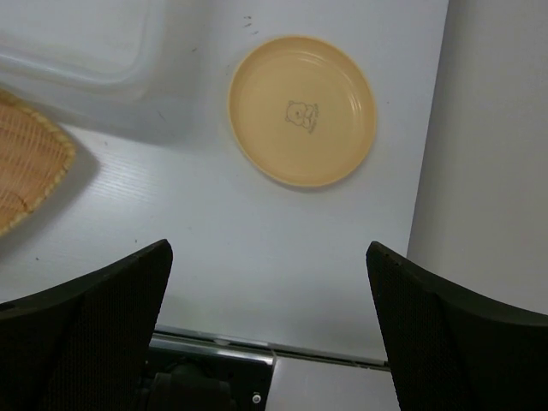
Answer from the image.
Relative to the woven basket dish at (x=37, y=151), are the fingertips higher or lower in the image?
The fingertips are lower in the image.
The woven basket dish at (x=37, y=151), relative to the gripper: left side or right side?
With the gripper as reference, the woven basket dish at (x=37, y=151) sits to the left.
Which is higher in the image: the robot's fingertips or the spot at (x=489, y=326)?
In the image, the robot's fingertips appear higher than the spot at (x=489, y=326).
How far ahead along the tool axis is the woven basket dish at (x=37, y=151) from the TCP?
Looking down the gripper's axis, the fingertips are behind the woven basket dish at (x=37, y=151) by 7.3 in.
